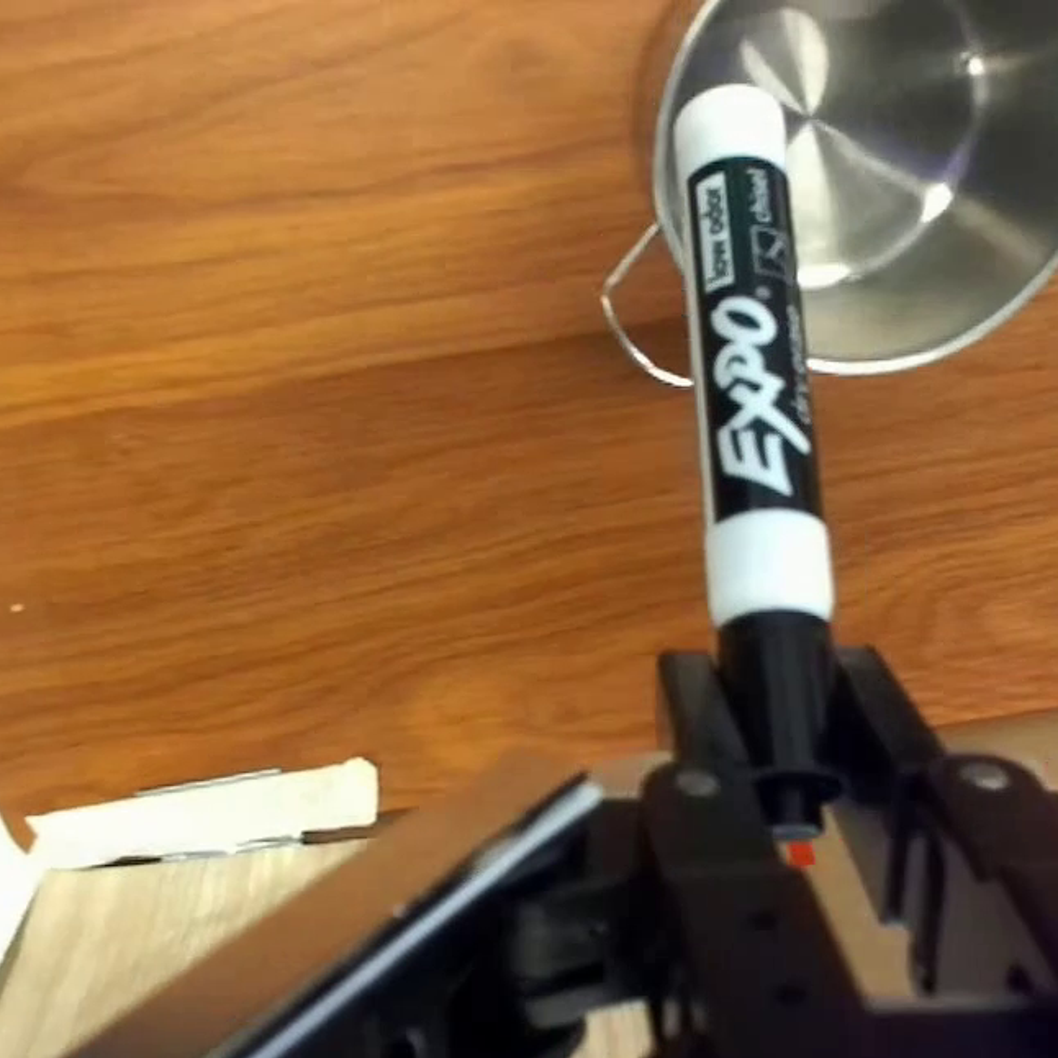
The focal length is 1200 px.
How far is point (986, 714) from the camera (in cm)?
39.0
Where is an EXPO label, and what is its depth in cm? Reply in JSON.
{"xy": [749, 362], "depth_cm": 17.6}
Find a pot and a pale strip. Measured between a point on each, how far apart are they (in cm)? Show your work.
Pot: at (954, 244), depth ~ 29.2 cm
Pale strip: at (210, 816), depth ~ 39.7 cm
Gap across the image ~ 26.5 cm
Depth gap = 39.7 - 29.2 = 10.5 cm
Total distance = sqrt(gap across the image**2 + depth gap**2) = sqrt(26.5**2 + 10.5**2) = 28.5 cm
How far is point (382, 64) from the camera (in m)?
0.298
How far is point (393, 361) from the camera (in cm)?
33.2
